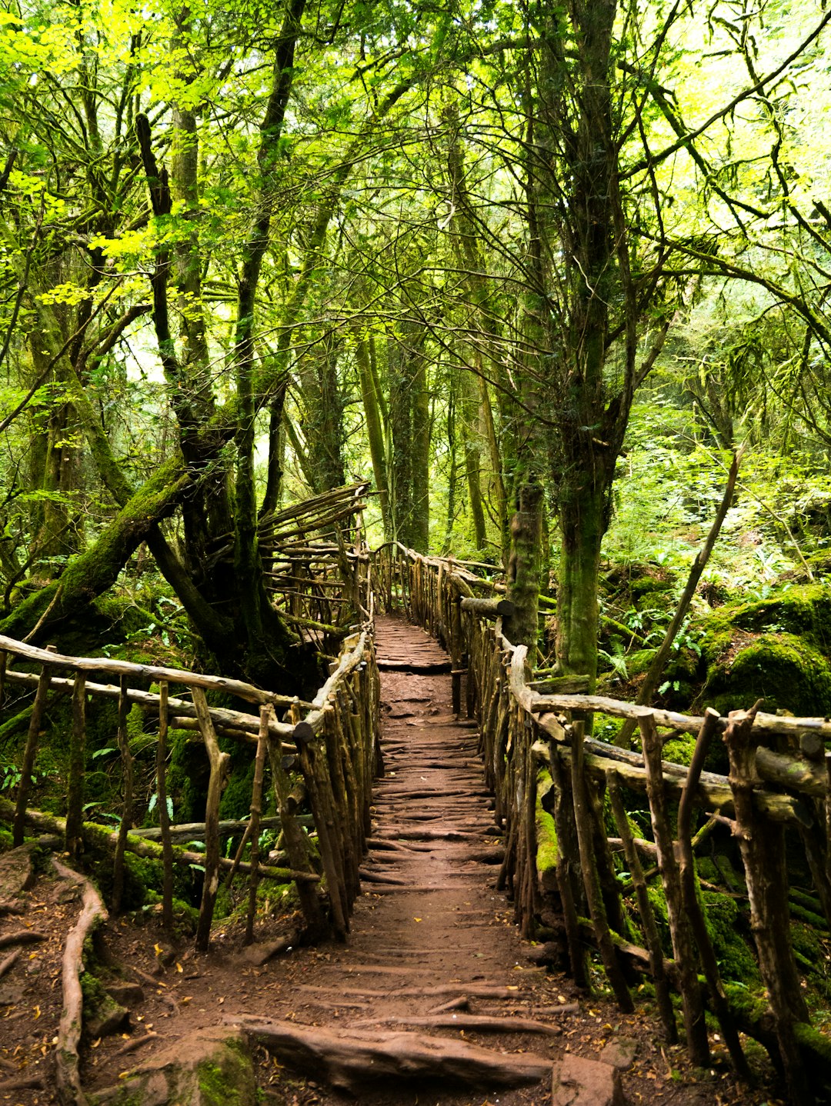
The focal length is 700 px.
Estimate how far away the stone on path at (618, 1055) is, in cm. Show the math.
Endpoints: (600, 1052), (634, 1062)
True span ≈ 14.3 cm
Span in pixels = sqrt((634 - 600)^2 + (1062 - 1052)^2) = 35 px
Depth = focal length * true span / span in pixels = 700 * 14.3 / 35 = 286.0 cm
